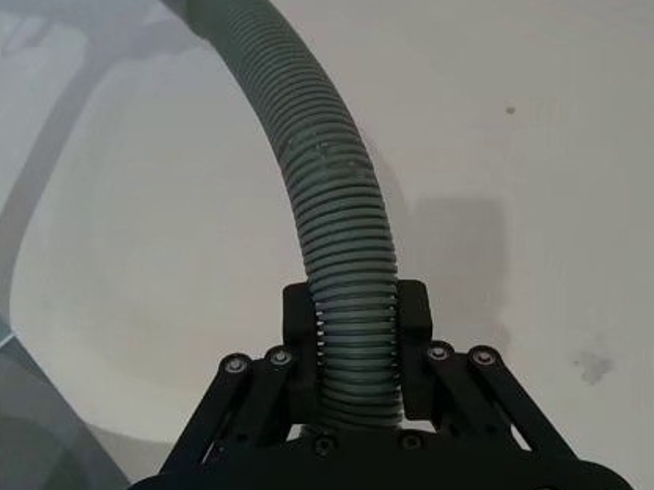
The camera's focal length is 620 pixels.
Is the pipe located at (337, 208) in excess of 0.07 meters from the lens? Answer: Yes.
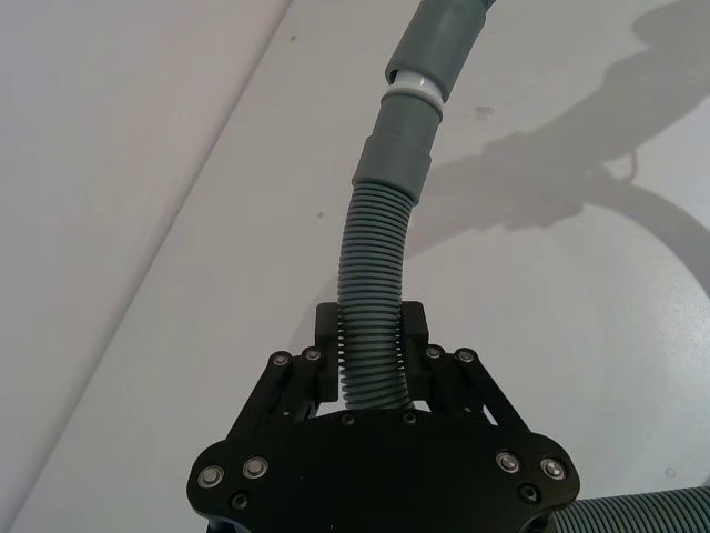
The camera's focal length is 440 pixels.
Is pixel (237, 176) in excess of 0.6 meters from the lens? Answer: No.
